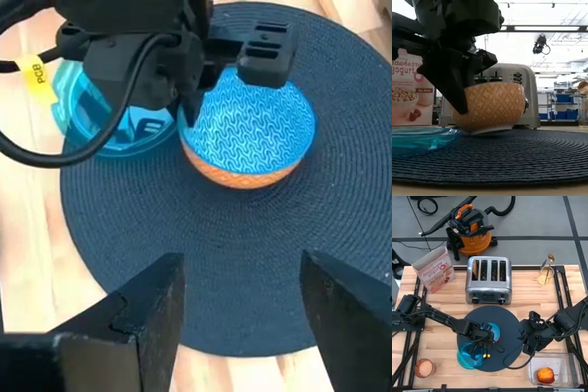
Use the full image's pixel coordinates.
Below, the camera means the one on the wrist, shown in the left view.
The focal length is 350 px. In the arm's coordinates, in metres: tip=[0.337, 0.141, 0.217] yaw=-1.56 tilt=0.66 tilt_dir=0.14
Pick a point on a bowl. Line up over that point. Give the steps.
Bowl: pixel (248, 133)
Spot straight below the gripper: (249, 289)
Error right in the picture ≈ 0.003 m
Error up in the picture ≈ 0.130 m
Picture right, in the arm's axes = (cos(yaw), sin(yaw)) = (cos(-1.56), sin(-1.56)) = (0.011, -1.000)
Picture up, in the arm's axes = (-sin(yaw), cos(yaw)) = (1.000, 0.011)
Move = error right × picture right + error up × picture up = 0.003 × (0.011, -1.000) + 0.130 × (1.000, 0.011) = (0.130, -0.002) m
New position = tip + move = (0.337, 0.141) + (0.130, -0.002) = (0.467, 0.139) m
Length of the move = √(0.130² + (-0.002)²) = 0.130 m
Already lined up (within 0.02 m)? 0.130 ≥ 0.02, so no
